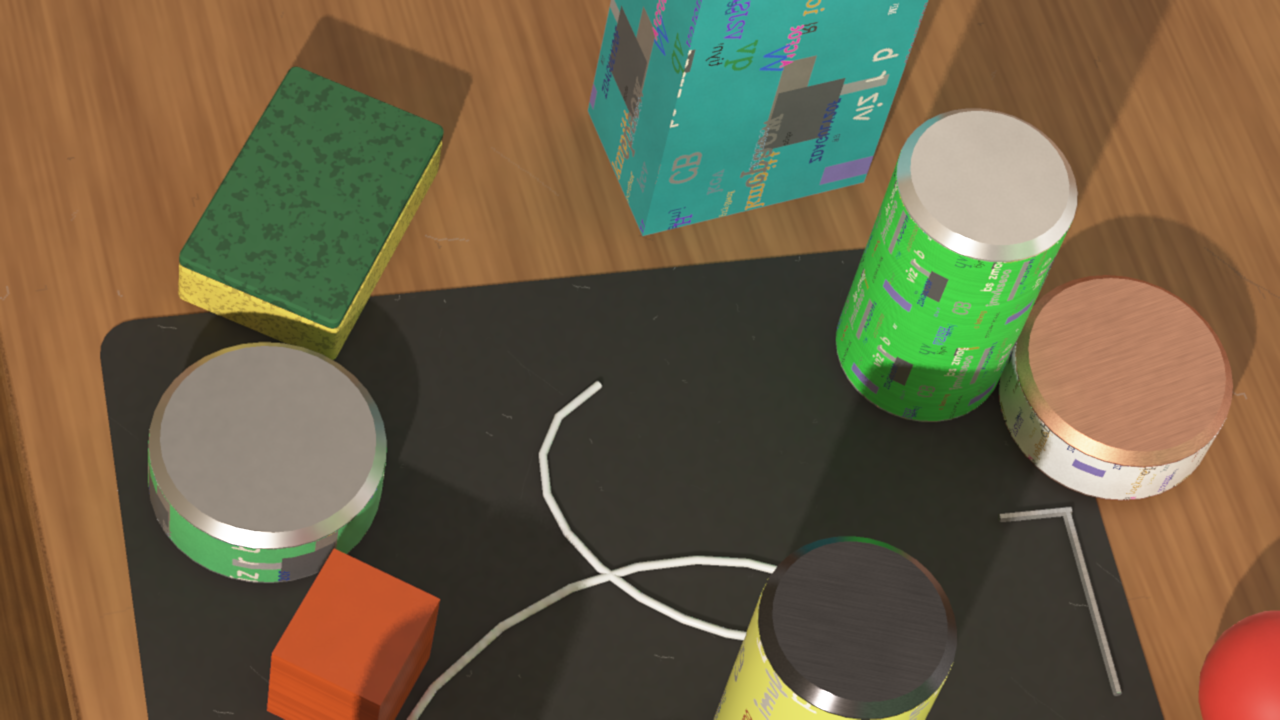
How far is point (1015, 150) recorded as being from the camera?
110.9 cm

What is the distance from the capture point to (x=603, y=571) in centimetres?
113.2

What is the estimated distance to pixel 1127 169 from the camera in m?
1.27

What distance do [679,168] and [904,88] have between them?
0.448 ft

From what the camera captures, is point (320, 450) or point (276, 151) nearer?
point (320, 450)

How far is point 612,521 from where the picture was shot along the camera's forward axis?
1.15 m

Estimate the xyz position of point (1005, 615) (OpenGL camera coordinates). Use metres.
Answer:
(0.136, -0.095, -1.149)

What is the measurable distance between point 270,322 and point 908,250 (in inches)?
9.52

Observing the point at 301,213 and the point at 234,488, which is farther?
the point at 301,213

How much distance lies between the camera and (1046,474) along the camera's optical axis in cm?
117.8

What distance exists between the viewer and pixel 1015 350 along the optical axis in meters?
1.18

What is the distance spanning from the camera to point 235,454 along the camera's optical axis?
1.10 meters

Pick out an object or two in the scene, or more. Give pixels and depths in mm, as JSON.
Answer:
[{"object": "block", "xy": [352, 646], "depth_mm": 1054}, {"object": "can", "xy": [1115, 387], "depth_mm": 1166}]

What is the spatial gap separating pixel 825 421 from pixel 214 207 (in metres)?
0.25

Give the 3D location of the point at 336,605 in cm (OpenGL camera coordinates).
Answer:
(-10.4, -8.4, -106.2)

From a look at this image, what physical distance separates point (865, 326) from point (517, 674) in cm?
18.7

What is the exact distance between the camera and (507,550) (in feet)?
3.72
